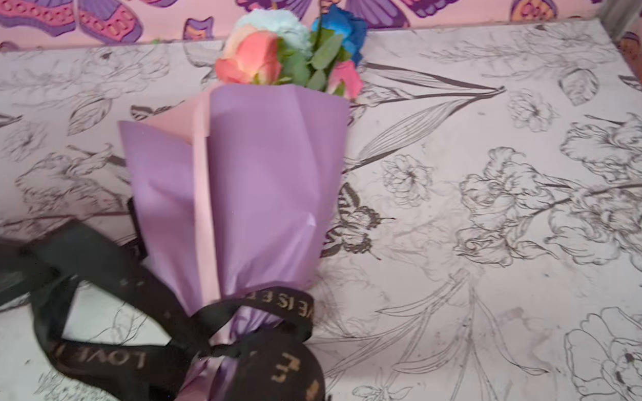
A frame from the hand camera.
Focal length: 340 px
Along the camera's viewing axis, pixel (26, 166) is 40.7 centimetres out.
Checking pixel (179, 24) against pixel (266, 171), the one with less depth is pixel (266, 171).
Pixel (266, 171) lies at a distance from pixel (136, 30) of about 40.3 centimetres.
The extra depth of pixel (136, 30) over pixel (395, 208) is 19.0 centimetres.
